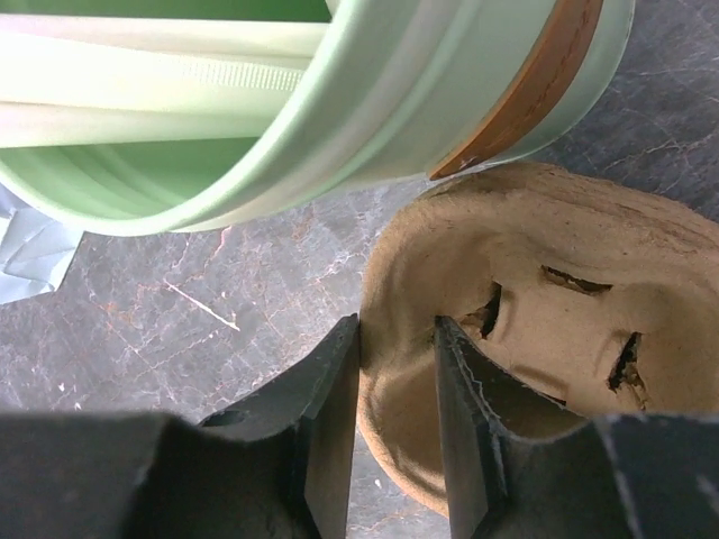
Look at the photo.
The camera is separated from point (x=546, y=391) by 151 mm.
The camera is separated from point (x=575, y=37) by 94 mm.
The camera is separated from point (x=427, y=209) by 119 mm.
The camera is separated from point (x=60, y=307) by 419 mm.
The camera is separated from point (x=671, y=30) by 149 mm.
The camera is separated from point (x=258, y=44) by 95 mm.
